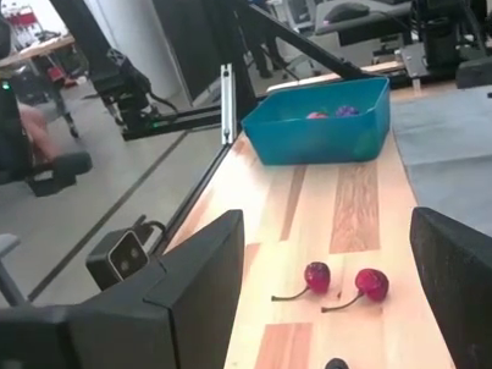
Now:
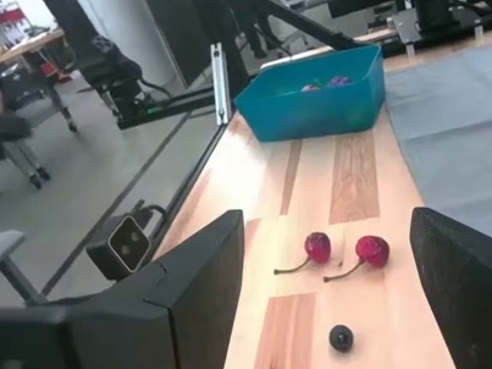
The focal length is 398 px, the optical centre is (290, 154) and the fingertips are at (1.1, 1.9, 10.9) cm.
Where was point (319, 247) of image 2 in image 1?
[318, 277]
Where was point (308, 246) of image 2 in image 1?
[307, 275]
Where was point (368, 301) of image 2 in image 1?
[365, 335]
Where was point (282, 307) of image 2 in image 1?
[278, 335]
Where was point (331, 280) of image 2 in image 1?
[329, 311]
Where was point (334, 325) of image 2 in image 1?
[331, 358]
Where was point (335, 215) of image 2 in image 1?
[335, 245]
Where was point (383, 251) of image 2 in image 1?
[383, 285]
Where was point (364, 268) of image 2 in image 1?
[363, 301]
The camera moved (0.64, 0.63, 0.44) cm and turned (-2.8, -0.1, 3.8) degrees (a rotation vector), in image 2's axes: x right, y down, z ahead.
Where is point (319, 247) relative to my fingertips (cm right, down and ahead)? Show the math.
Match in image 1: (318, 277)
Lens distortion: small
Corrected for the turn = (318, 277) rotated by (2.8, 0.1, -3.8) degrees = (326, 254)
Shift in x = 326 − 319 = 7 px, too small to triangulate
Depth by eye ≈ 31.4 cm
Right of the camera = (x − centre x) × depth / focal length = (319 − 290) × 31.4 / 398 = 2.3 cm
Down from the camera = (y − centre y) × depth / focal length = (247 − 154) × 31.4 / 398 = 7.3 cm
From the fingertips = (right, down, depth) − fingertips = (2.3, 7.3, 31.4) − (1.1, 1.9, 10.9) = (1.2, 5.4, 20.5) cm
Between the fingers? no
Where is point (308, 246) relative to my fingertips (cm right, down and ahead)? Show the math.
Match in image 1: (307, 275)
Lens distortion: small
Corrected for the turn = (307, 275) rotated by (2.8, 0.1, -3.8) degrees = (315, 253)
Shift in x = 315 − 308 = 7 px, too small to triangulate
Depth by eye ≈ 31.8 cm
Right of the camera = (x − centre x) × depth / focal length = (308 − 290) × 31.8 / 398 = 1.4 cm
Down from the camera = (y − centre y) × depth / focal length = (246 − 154) × 31.8 / 398 = 7.4 cm
From the fingertips = (right, down, depth) − fingertips = (1.4, 7.4, 31.8) − (1.1, 1.9, 10.9) = (0.3, 5.5, 20.9) cm
Between the fingers? no
